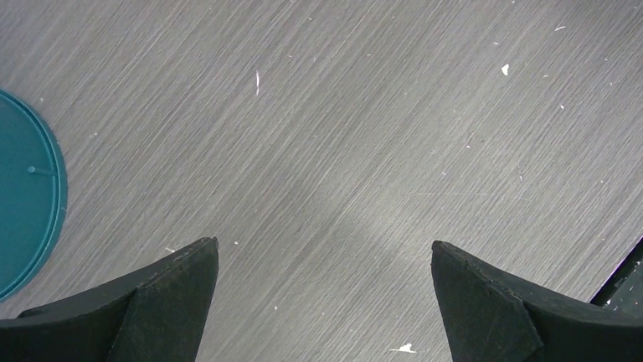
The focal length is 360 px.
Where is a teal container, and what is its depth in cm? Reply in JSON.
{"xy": [20, 169], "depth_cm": 34.5}
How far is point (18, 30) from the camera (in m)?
0.384
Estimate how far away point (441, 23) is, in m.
0.351
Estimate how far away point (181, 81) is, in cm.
36.7
